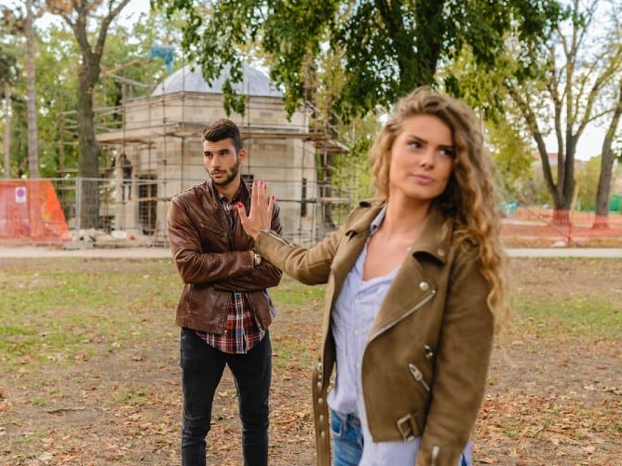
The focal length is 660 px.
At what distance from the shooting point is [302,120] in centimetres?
2793

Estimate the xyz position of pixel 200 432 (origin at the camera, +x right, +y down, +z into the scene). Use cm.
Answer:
(-59, 106, 349)

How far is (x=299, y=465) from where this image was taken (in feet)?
15.3

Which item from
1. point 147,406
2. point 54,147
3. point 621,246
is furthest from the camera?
point 54,147

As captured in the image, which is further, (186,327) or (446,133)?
(186,327)

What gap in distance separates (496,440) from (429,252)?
378 centimetres

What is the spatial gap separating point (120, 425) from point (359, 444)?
3668 millimetres

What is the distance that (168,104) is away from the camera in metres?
26.9

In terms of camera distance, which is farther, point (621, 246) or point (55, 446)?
point (621, 246)

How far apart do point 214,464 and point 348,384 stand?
2769mm

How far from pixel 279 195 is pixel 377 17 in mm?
15570

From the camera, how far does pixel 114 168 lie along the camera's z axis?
1310 inches

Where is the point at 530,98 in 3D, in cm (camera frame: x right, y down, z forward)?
(966, -595, 2935)

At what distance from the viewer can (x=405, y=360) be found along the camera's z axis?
1988 mm

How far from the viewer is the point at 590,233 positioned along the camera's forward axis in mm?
29405

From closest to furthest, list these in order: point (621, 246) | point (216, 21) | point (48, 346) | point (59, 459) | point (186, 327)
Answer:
point (186, 327)
point (59, 459)
point (48, 346)
point (216, 21)
point (621, 246)

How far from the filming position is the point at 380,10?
39.3ft

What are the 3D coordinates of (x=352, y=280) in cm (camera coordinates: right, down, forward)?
(14, 16, 226)

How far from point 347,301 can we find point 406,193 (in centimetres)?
42

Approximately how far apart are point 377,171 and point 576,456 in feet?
11.9

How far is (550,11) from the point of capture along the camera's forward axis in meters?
12.1

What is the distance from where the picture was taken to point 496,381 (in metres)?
6.92
